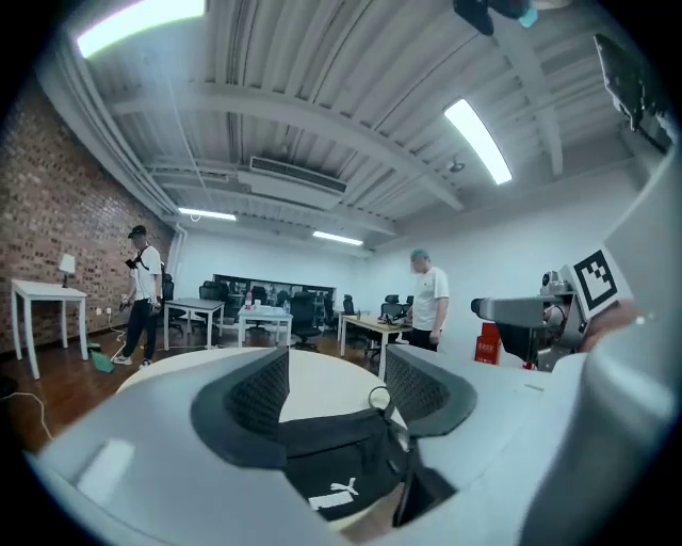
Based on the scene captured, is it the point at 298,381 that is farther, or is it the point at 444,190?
the point at 444,190

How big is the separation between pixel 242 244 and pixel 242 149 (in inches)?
106.55

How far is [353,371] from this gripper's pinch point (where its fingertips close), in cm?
76.5

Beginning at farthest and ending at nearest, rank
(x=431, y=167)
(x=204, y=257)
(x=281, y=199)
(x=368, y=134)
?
1. (x=204, y=257)
2. (x=281, y=199)
3. (x=431, y=167)
4. (x=368, y=134)

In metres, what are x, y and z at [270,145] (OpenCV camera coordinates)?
(-0.947, -1.681, 1.770)

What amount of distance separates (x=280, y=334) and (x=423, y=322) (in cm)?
325.6

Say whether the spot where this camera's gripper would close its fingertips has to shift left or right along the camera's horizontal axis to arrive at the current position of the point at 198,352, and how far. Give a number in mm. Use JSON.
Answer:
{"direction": "left", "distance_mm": 760}

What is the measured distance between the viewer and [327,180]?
2.15m

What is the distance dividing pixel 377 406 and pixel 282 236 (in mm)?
4030

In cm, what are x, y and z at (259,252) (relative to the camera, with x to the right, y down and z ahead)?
(-220.5, -45.9, 413.4)

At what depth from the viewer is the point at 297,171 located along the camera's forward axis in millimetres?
1968

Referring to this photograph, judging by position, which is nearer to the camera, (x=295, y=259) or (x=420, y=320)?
(x=420, y=320)

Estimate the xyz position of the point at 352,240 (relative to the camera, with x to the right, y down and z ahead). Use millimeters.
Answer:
(294, -678, 3775)

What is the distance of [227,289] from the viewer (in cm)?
377.2

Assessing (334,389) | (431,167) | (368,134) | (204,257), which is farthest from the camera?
(204,257)

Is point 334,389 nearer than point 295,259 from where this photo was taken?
Yes

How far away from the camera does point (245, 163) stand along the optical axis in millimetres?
2065

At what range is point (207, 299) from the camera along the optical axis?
10.492 feet

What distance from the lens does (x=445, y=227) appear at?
2.69 metres

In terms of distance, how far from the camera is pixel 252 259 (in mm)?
4048

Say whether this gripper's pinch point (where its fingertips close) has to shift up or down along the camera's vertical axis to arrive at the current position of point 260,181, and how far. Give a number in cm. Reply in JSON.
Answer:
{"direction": "up", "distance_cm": 133.8}

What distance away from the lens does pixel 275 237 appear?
3.86 metres

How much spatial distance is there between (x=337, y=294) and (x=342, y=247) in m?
1.50

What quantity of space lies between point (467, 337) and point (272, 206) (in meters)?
4.69

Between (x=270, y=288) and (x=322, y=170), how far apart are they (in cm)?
331.8

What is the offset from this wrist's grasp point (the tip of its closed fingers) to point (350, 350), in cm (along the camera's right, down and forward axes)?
(20.1, 161.5, 296.5)

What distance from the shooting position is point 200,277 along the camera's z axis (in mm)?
3405
